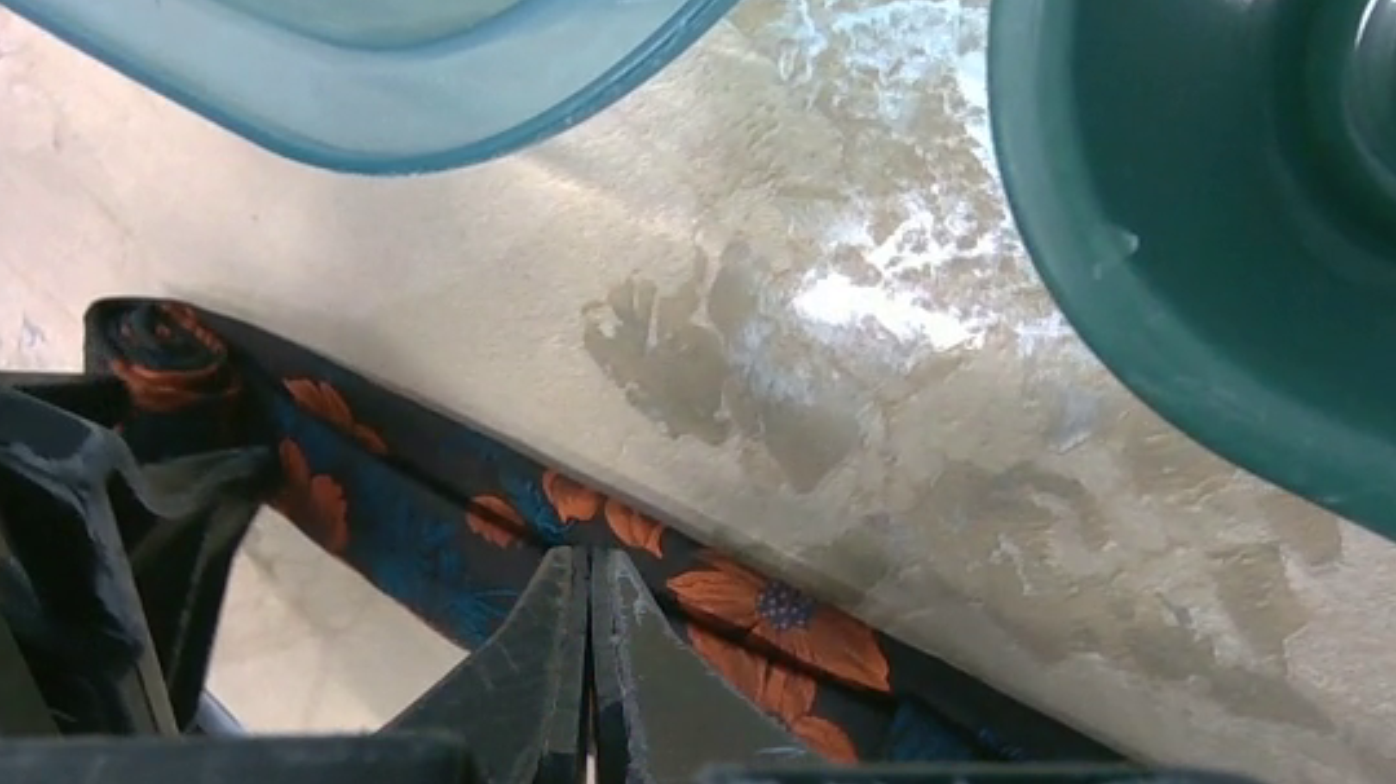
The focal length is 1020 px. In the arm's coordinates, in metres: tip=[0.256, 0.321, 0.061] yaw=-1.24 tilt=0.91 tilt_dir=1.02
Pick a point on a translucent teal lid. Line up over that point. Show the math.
Translucent teal lid: pixel (334, 55)
Going straight down, the gripper lands at: (757, 502)
Error right in the image ≈ -0.013 m
Error up in the image ≈ 0.070 m
Image right, in the arm's axes = (cos(yaw), sin(yaw)) = (cos(-1.24), sin(-1.24)) = (0.325, -0.946)
Image up, in the arm's axes = (-sin(yaw), cos(yaw)) = (0.946, 0.325)
Move = error right * image right + error up * image up = -0.013 * (0.325, -0.946) + 0.070 * (0.946, 0.325) = (0.062, 0.035) m
Goal = tip + move = (0.256, 0.321) + (0.062, 0.035) = (0.318, 0.356) m
Length of the move = sqrt(0.062^2 + 0.035^2) = 0.071 m
Already lined up (within 0.02 m)? 0.071 >= 0.02, so no
